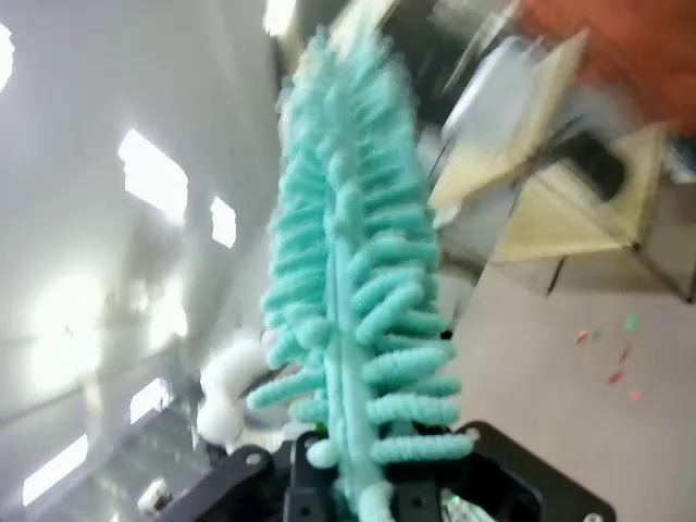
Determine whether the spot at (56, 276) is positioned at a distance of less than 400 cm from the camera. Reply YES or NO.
YES
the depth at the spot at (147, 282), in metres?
3.039 m
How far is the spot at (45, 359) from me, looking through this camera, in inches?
76.6 in
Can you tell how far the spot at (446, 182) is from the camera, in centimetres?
67.1 cm
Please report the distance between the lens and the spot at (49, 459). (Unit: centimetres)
216.6 cm
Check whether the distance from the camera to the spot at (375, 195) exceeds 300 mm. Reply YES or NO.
NO
